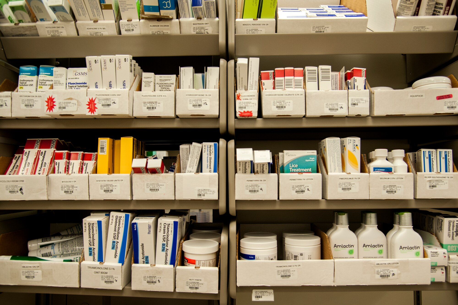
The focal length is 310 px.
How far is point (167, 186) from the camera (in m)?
0.773
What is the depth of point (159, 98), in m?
0.781
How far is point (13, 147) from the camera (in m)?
0.887
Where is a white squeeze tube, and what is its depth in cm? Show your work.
Position in the image: (59, 248)
Opposite edges: (28, 255), (82, 243)
Apparent span = √((82 − 28)² + (255 − 243)²) = 55 px
Actual span ≈ 15.0 cm
Depth = focal length × actual span / apparent span = 310 × 15.0 / 55 = 84.5 cm
